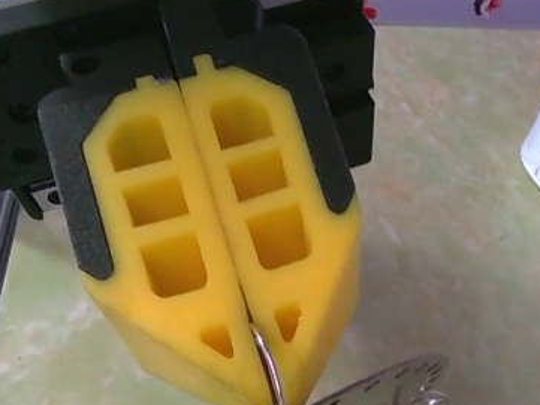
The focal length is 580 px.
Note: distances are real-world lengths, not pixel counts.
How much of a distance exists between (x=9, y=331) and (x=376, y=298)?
0.236 meters

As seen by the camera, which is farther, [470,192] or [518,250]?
[470,192]

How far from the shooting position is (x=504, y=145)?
20.40 inches

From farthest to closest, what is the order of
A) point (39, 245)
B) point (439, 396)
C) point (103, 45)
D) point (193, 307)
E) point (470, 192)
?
1. point (470, 192)
2. point (39, 245)
3. point (439, 396)
4. point (103, 45)
5. point (193, 307)

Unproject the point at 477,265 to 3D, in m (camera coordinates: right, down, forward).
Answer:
(0.153, 0.046, 0.419)

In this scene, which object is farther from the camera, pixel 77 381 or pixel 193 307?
pixel 77 381

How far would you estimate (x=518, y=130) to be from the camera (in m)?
0.535

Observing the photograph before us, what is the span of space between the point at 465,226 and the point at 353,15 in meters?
0.332

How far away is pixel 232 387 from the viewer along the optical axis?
0.312 feet

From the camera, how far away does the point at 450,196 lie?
46.9cm

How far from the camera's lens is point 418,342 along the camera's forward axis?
371 millimetres

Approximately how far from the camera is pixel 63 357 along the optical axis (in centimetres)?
35.0

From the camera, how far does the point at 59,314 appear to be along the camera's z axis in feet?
1.216

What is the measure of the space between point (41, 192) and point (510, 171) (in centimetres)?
43.2

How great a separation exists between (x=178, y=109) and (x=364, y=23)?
62mm

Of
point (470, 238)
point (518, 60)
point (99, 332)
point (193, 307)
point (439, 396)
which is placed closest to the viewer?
point (193, 307)

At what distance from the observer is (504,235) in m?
0.443

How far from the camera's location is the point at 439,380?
13.85 inches

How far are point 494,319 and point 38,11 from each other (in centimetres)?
35.3

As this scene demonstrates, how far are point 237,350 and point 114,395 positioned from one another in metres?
0.268

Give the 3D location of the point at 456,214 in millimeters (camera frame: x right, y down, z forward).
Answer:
(148, 10, 455)

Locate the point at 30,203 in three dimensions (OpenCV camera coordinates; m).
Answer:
(-0.064, 0.001, 0.161)

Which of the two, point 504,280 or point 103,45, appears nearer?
point 103,45
